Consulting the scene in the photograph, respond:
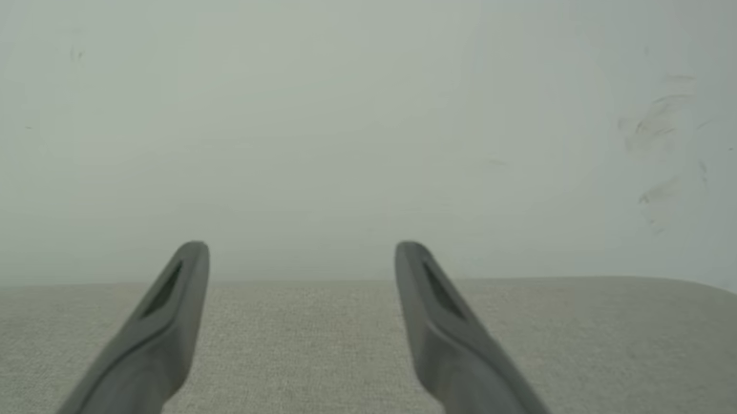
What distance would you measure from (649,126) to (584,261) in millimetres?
190

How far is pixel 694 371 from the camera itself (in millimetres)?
351

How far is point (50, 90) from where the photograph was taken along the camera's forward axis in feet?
1.961

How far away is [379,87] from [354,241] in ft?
0.709

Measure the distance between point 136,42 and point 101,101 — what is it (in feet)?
0.327

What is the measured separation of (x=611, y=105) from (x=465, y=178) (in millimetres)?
189

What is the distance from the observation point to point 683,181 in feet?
2.119

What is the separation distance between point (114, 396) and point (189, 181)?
2.036ft

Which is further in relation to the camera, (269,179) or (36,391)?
(269,179)

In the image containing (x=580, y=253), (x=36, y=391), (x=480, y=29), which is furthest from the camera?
(x=580, y=253)

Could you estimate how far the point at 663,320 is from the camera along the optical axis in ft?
1.365

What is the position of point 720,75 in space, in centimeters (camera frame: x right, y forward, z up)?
(40.9, 60.3, 15.3)

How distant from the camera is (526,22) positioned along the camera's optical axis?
0.579 metres

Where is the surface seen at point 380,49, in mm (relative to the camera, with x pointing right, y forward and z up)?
(13, 587, 194)

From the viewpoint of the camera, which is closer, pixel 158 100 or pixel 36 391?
pixel 36 391

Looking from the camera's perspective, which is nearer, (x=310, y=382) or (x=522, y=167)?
(x=310, y=382)

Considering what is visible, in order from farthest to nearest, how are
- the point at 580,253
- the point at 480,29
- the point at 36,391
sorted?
the point at 580,253 → the point at 480,29 → the point at 36,391

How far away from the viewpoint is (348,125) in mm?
618

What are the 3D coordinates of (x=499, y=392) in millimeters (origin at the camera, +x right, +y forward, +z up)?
(20, 72, -28)

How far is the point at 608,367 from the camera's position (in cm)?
35.1

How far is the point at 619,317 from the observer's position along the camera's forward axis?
41.9 centimetres

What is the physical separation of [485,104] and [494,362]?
22.37 inches

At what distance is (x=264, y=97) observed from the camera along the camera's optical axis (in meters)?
0.605
